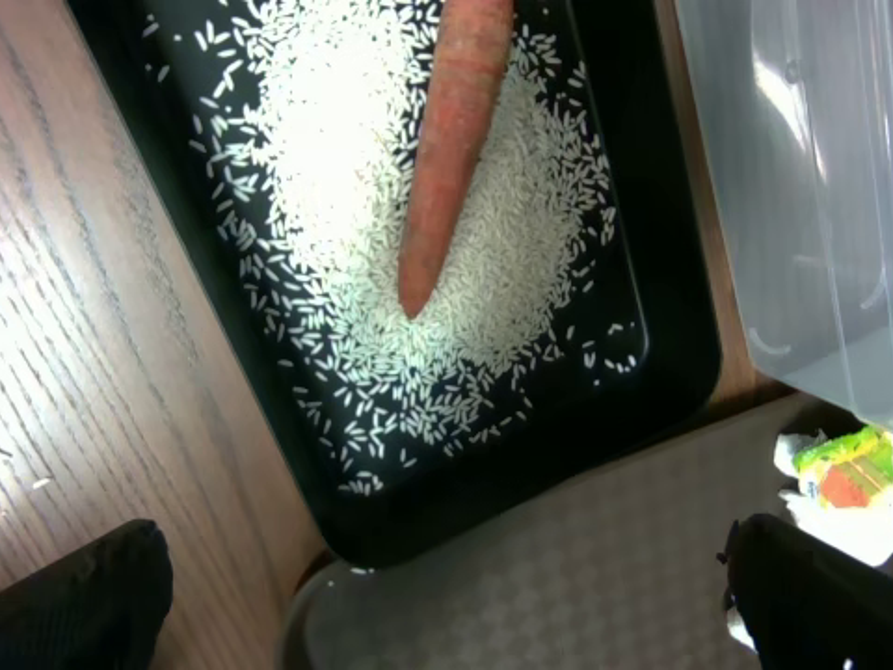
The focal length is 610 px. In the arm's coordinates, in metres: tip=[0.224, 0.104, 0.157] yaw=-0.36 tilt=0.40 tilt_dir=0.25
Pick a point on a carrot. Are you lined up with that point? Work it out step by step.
Carrot: at (471, 53)
Where the gripper would land: (312, 328)
Gap right in the image ≈ 0.056 m
Gap up in the image ≈ 0.103 m
Image right, in the arm's axes = (cos(yaw), sin(yaw)) = (cos(-0.36), sin(-0.36)) = (0.936, -0.352)
Image up, in the arm's axes = (-sin(yaw), cos(yaw)) = (0.352, 0.936)
Move = gap right · image right + gap up · image up = 0.056 · (0.936, -0.352) + 0.103 · (0.352, 0.936) = (0.089, 0.077) m
New position = tip + move = (0.224, 0.104) + (0.089, 0.077) = (0.313, 0.181) m
Distance to move = √(0.089² + 0.077²) = 0.118 m
Lined up (within 0.02 m)? 0.118 ≥ 0.02, so no
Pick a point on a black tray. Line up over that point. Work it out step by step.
Black tray: at (596, 421)
Where the gripper would land: (312, 328)
Gap right in the image ≈ 0.132 m
Gap up in the image ≈ -0.053 m
Image right, in the arm's axes = (cos(yaw), sin(yaw)) = (cos(-0.36), sin(-0.36)) = (0.936, -0.352)
Image up, in the arm's axes = (-sin(yaw), cos(yaw)) = (0.352, 0.936)
Move = gap right · image right + gap up · image up = 0.132 · (0.936, -0.352) + (-0.053) · (0.352, 0.936) = (0.105, -0.096) m
New position = tip + move = (0.224, 0.104) + (0.105, -0.096) = (0.329, 0.008) m
Distance to move = √(0.105² + (-0.096)²) = 0.142 m
Lined up before moving (within 0.02 m)? 0.142 ≥ 0.02, so no
